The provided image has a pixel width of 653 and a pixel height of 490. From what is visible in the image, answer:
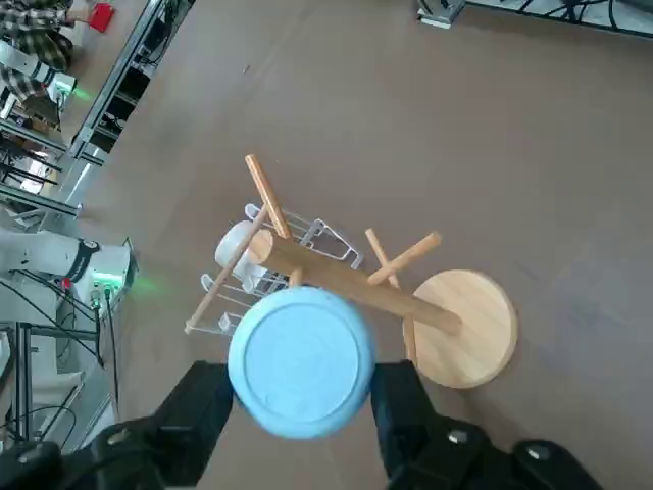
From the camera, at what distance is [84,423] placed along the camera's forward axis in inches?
104.23

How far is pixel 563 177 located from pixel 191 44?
4.567ft

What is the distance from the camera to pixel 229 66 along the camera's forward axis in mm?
1168

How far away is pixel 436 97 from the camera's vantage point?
25.34 inches

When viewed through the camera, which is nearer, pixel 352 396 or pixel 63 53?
pixel 352 396

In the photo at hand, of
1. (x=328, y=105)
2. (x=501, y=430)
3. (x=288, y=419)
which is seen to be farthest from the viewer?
(x=328, y=105)

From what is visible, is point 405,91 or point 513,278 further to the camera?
point 405,91

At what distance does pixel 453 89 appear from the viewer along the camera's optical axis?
0.628m

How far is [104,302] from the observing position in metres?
1.155

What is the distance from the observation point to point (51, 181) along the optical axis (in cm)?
508.3

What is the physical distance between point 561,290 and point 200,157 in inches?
38.12

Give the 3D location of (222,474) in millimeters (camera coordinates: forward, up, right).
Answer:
(704, -405, -192)

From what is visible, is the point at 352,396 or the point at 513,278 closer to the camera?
the point at 352,396

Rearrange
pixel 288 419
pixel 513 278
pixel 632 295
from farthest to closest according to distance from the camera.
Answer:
pixel 513 278
pixel 632 295
pixel 288 419

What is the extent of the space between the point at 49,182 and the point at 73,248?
5.054 meters

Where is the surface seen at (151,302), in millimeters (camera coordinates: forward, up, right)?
(1052, -143, -477)

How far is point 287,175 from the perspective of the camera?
2.740 ft

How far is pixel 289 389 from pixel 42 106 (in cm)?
346.8

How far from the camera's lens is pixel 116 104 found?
273.6 centimetres

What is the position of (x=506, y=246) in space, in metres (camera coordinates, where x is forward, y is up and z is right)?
(0.504, 0.003, 0.227)

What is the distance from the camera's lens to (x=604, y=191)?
45.1 centimetres

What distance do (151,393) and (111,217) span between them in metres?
0.766

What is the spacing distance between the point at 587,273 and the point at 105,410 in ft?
9.938
